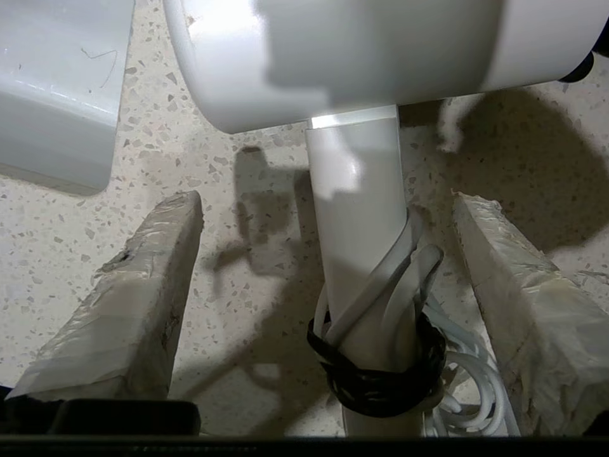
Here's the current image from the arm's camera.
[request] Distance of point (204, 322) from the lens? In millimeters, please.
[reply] 203 mm
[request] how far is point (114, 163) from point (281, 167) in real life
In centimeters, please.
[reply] 7.5 cm
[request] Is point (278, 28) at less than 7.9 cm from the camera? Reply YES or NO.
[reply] NO
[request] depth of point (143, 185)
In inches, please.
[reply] 7.1 in
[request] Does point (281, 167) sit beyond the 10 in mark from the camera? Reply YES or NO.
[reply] NO
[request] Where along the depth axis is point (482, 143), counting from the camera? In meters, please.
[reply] 0.180 m
